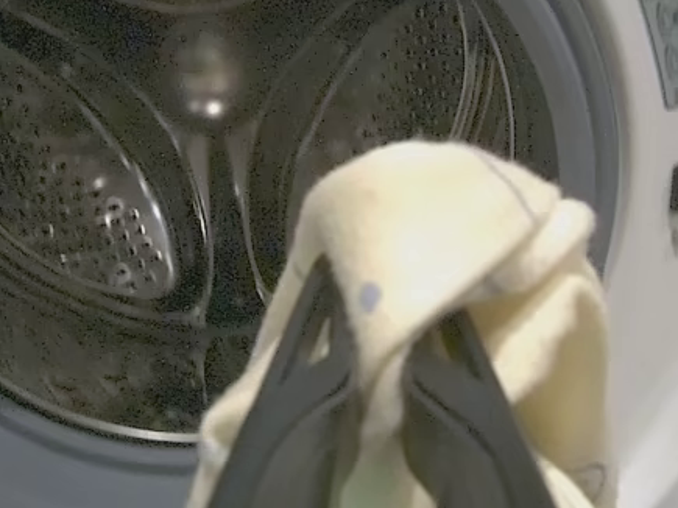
[request] Looking at this photo, what's the depth of point (52, 426) in inches? Return JSON.
[reply] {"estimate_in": 15.2}
[request] what depth is point (619, 5) at
(Unit: inches) Return JSON.
[reply] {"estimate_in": 10.4}
[request] Point (158, 471) is further than point (655, 116) by how much in inches? Return JSON.
[reply] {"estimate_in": 4.4}
[request] Find the distance between point (669, 212) and the camera. (Unit: inches) Return JSON.
[reply] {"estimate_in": 12.3}
[request] Give the 3D distance separating point (655, 116) and point (652, 310). (Unit: inches) Return JSON.
[reply] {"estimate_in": 3.6}
